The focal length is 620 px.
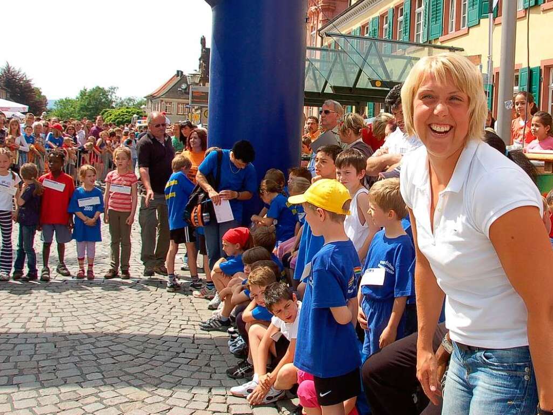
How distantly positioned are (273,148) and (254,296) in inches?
115

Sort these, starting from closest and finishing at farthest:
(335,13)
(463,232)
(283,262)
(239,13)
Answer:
(463,232), (283,262), (239,13), (335,13)

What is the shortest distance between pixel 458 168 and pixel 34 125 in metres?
18.4

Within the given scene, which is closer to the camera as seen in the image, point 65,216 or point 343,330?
point 343,330

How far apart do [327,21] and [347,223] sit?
32107 mm

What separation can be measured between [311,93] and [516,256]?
42.0 feet

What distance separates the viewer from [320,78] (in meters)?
14.1

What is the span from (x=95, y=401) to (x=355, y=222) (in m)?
2.20

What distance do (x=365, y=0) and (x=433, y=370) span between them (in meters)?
27.5

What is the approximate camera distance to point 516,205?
67.7 inches

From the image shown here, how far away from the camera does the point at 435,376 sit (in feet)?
7.45

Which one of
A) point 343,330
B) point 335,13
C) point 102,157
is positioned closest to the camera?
point 343,330

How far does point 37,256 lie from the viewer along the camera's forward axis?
898 cm

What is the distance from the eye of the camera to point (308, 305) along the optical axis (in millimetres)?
3432

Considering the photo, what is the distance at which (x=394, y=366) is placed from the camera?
289cm

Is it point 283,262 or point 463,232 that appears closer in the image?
point 463,232

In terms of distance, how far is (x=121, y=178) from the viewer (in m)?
8.03

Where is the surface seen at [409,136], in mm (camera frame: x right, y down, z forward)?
(497, -267, 2307)

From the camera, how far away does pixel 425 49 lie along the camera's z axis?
14.6 meters

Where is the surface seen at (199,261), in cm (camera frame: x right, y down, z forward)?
(-114, 79, 906)

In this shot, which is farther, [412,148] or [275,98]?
[275,98]

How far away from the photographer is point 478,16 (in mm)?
18346

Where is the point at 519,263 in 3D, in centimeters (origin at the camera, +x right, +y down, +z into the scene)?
(68, 16, 173)
